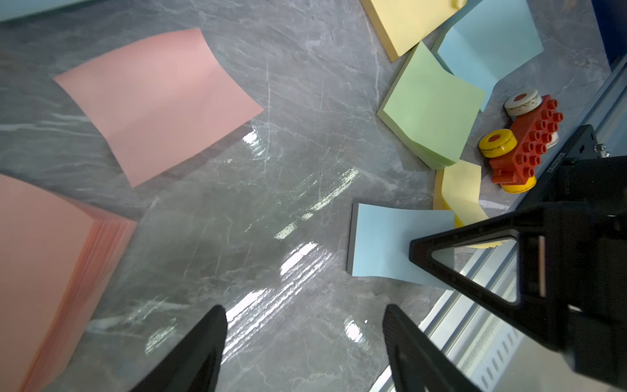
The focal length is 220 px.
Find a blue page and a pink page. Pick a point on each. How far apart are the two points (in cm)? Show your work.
Blue page: at (384, 229), depth ≈ 17.4 cm
Pink page: at (155, 93), depth ≈ 12.7 cm
Gap across the image ≈ 17.0 cm
Depth gap = 17.4 − 12.7 = 4.7 cm
Distance = √(gap across the image² + depth gap²) = √(17.0² + 4.7²) = 17.6 cm
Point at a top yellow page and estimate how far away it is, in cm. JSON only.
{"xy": [403, 21], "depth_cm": 18.3}
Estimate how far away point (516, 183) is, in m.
0.218
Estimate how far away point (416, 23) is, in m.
0.186
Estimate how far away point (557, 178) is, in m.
0.269
